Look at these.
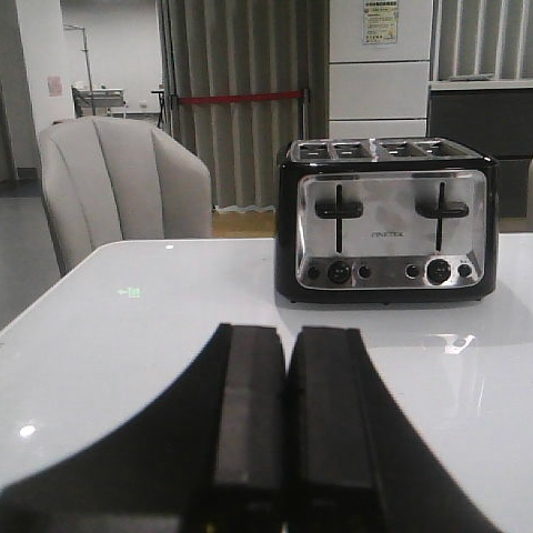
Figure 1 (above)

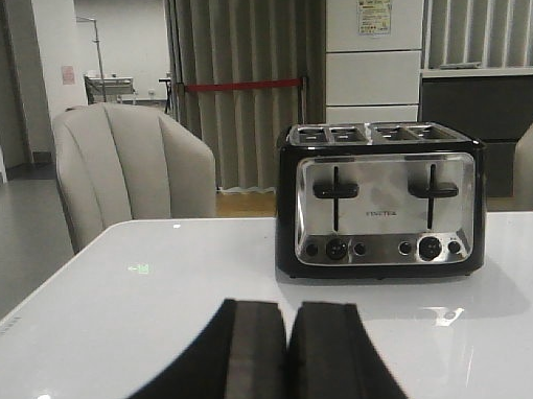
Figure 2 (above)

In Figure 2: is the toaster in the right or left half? right
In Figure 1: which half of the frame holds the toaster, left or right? right
